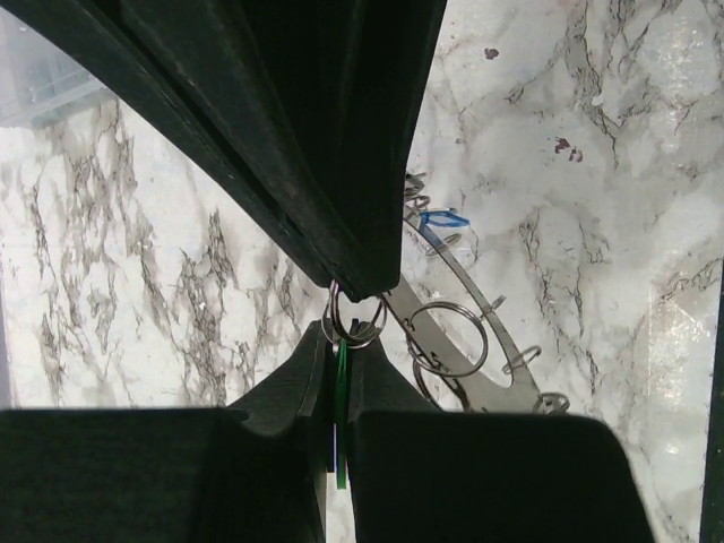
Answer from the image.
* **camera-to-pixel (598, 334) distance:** 11.6 in
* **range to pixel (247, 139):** 2.8 in
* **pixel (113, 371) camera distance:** 18.6 in
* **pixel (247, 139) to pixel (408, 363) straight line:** 11.6 in
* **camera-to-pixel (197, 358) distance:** 16.8 in
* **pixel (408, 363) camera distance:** 13.7 in
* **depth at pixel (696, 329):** 10.8 in
